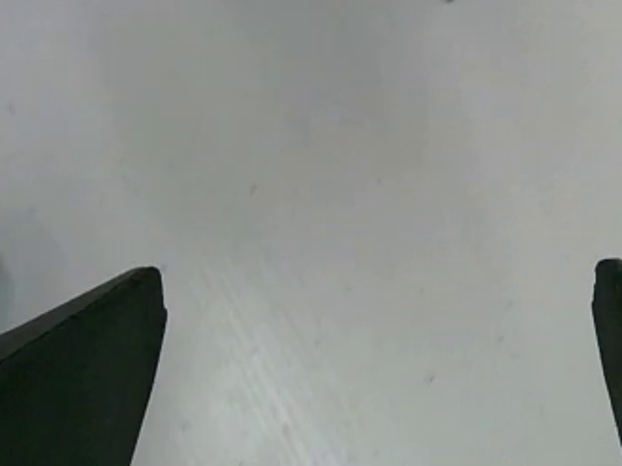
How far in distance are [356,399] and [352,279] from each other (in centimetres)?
5.5

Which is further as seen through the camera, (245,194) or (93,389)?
(245,194)

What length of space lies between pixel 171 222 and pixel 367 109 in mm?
112

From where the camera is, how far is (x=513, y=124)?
1.317ft

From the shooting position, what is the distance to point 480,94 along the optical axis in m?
0.397

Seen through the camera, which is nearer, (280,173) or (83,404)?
(83,404)

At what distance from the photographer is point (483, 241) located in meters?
0.383

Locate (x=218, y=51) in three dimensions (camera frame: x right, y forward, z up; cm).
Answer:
(-4.3, 35.2, 8.5)

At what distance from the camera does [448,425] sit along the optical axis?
0.361 meters

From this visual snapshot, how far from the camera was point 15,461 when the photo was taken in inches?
3.98

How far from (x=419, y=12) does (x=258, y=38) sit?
0.307 feet

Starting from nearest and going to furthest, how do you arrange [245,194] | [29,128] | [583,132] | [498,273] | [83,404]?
[83,404]
[29,128]
[245,194]
[498,273]
[583,132]

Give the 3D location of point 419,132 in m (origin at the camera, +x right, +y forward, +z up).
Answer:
(0.057, 0.381, 0.052)

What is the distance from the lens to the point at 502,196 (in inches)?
15.41

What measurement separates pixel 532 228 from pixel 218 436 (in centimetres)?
19.4

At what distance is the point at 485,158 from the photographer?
1.286 feet

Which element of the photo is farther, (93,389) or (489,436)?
(489,436)

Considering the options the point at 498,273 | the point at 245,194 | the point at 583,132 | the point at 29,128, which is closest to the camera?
the point at 29,128

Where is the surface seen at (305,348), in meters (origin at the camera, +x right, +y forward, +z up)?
(-0.002, 0.344, -0.052)

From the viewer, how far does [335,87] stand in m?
0.369

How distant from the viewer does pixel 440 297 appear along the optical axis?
370 millimetres

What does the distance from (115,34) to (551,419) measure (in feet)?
0.934

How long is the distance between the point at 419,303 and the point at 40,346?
274 mm
